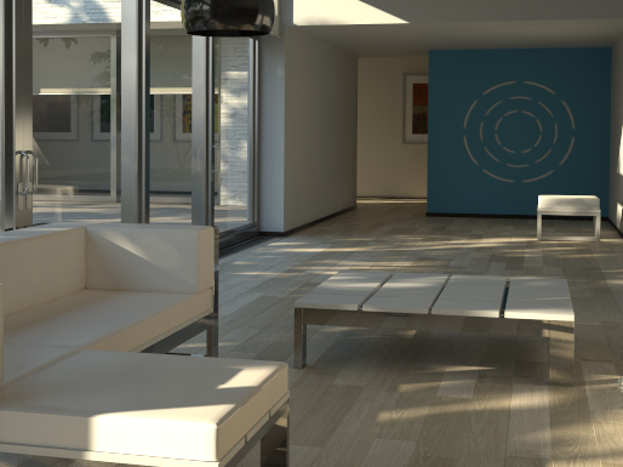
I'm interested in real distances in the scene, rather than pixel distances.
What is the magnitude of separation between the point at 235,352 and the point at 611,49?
9.84 m

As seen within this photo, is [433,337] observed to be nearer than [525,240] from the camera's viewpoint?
Yes

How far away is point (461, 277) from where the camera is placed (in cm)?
589

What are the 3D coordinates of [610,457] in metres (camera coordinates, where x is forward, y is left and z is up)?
(3.70, -0.99, -0.74)

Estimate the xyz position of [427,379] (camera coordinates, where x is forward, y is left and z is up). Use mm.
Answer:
(4807, -504, -635)

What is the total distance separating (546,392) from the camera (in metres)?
4.61

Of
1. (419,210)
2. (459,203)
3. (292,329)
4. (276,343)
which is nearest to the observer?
(276,343)

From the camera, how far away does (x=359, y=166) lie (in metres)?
18.4

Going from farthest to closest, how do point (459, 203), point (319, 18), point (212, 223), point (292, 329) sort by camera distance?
point (459, 203) → point (319, 18) → point (212, 223) → point (292, 329)

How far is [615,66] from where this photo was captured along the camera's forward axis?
13114 millimetres

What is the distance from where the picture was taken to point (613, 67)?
1332 cm

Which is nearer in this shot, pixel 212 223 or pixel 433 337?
pixel 433 337

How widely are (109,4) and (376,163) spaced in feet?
38.7

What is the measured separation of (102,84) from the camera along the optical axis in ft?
22.0

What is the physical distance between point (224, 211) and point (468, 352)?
507 centimetres

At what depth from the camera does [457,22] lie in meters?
10.8

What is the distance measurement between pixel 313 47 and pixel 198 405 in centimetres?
1008

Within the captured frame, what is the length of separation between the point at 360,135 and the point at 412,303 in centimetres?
1356

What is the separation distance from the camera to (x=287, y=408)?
333 centimetres

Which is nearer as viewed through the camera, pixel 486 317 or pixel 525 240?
pixel 486 317

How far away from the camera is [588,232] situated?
12.3 m

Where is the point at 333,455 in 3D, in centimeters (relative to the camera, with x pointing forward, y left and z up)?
(364, -7, -74)

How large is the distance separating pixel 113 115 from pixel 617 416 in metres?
3.90
